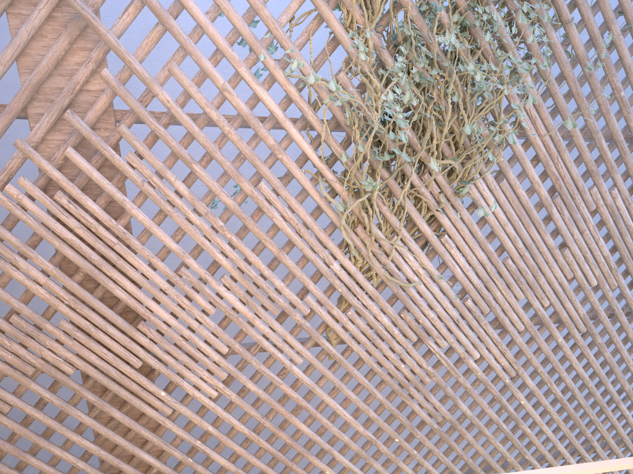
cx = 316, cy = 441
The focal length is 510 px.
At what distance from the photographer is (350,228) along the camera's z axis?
191 cm

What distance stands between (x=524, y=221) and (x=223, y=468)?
1.63 meters

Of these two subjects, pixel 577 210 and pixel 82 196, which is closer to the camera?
pixel 82 196

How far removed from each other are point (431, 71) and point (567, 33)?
594 mm

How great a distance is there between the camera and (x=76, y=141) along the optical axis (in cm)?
156

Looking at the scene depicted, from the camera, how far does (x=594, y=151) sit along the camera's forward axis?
11.2ft

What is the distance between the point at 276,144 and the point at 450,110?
2.04 feet

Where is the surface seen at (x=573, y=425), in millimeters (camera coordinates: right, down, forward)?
(1402, -85, 2769)

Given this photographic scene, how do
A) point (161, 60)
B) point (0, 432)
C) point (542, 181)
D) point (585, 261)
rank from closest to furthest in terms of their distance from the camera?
point (542, 181) → point (585, 261) → point (161, 60) → point (0, 432)

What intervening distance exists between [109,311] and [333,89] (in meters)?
1.02

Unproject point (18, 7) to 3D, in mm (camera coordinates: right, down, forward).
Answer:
(-832, -1214, 1422)

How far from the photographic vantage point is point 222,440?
204 cm

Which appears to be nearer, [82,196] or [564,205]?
[82,196]

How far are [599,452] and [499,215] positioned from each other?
1495 mm

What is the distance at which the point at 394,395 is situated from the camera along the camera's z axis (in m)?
2.29

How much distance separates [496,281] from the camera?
2.18 metres

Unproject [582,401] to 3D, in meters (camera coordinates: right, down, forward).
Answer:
(1.37, -0.21, 2.63)

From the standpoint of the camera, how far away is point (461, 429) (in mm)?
2424

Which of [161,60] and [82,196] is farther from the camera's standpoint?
[161,60]

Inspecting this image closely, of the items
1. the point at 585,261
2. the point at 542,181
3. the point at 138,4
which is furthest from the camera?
the point at 585,261

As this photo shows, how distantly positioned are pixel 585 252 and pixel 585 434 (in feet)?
3.17

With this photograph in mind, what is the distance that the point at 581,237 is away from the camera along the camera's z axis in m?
2.24

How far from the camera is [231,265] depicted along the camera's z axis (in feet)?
5.88
